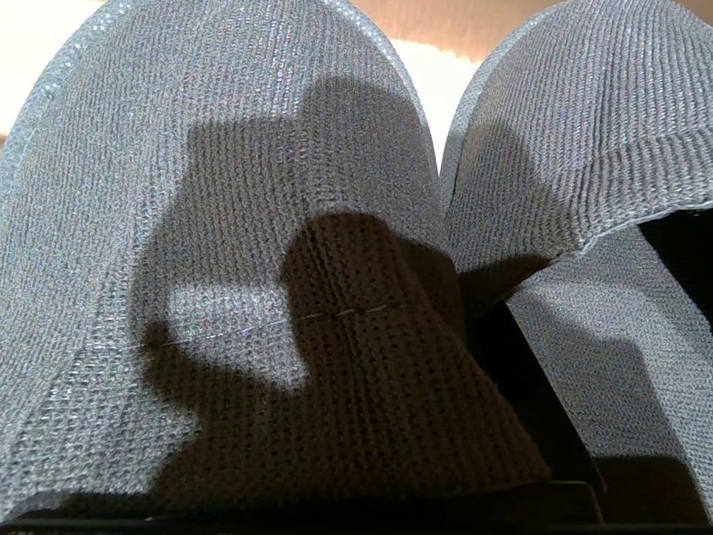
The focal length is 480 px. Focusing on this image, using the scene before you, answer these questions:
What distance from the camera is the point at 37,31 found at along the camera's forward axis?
1.688 ft

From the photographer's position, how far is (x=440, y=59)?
0.490 m

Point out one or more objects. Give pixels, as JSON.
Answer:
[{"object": "slippers", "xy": [382, 245]}]

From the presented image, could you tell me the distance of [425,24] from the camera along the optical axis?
0.487 m

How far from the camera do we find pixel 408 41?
488 millimetres
